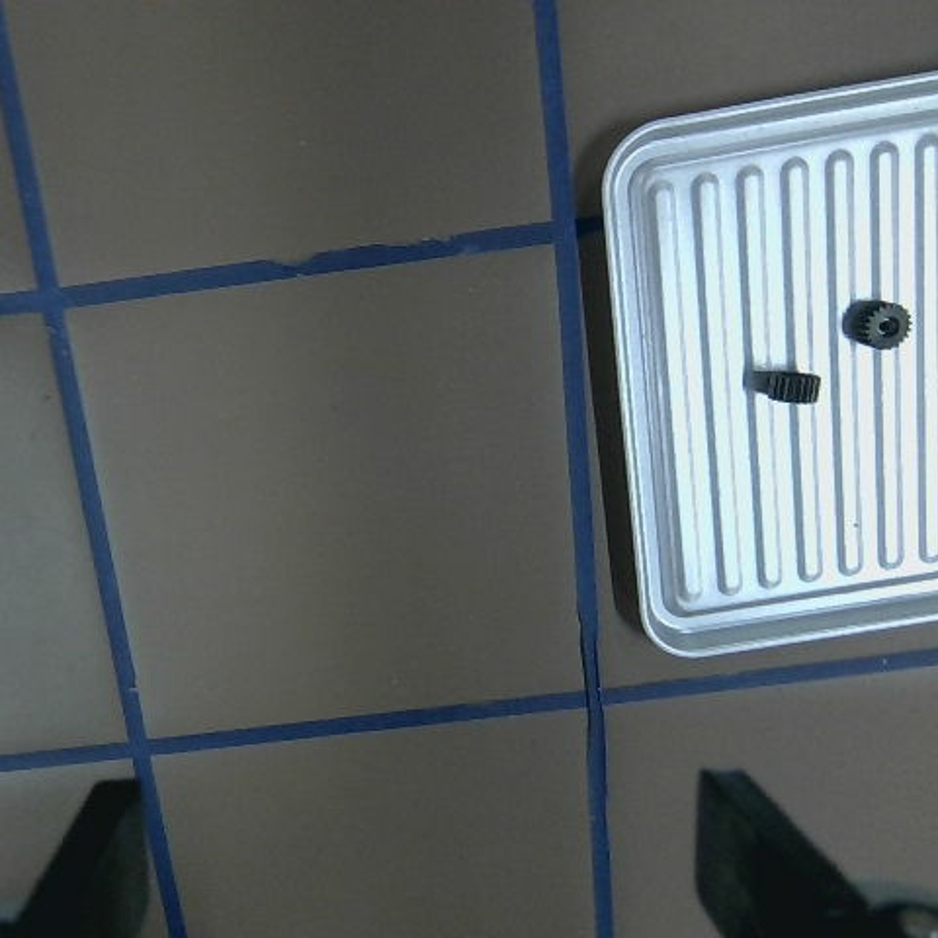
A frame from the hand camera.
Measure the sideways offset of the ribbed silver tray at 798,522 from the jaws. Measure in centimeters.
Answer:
21.0 cm to the right.
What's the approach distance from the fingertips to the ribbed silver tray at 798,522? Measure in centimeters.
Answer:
29.2 cm.
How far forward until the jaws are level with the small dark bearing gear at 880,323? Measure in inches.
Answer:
10.7 in.
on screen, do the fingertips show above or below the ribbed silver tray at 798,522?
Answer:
Below.
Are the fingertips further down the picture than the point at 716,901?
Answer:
No.
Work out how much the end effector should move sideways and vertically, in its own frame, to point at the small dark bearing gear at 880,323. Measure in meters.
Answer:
0.233 m to the right, 0.096 m up.
